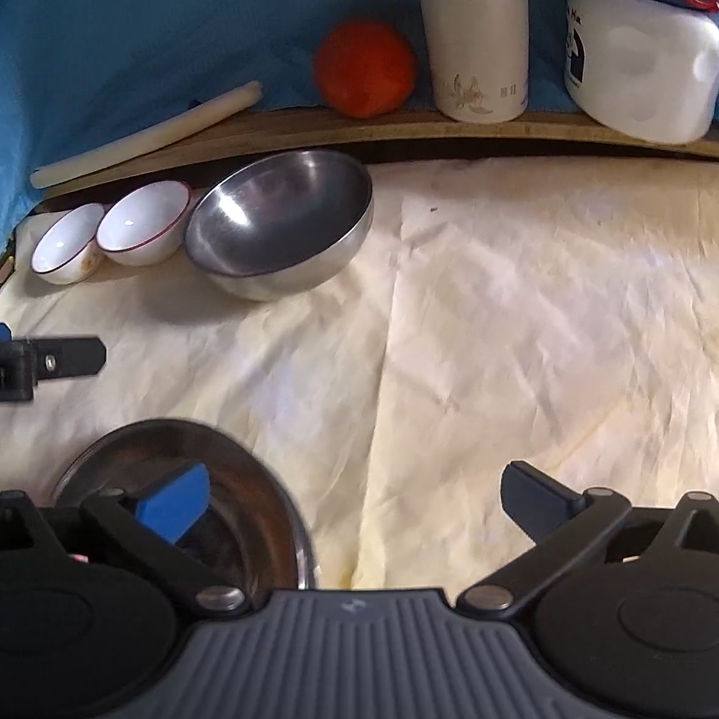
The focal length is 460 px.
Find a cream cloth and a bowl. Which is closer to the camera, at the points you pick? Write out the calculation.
Cream cloth: pixel (628, 325), depth ~ 23.8 cm
Bowl: pixel (282, 225), depth ~ 30.9 cm
Comparison: 23.8 < 30.9
Closer: cream cloth
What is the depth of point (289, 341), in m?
0.278
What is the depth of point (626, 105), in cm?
21.5
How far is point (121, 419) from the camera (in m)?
0.268
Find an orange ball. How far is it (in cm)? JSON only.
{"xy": [365, 63], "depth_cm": 25.1}
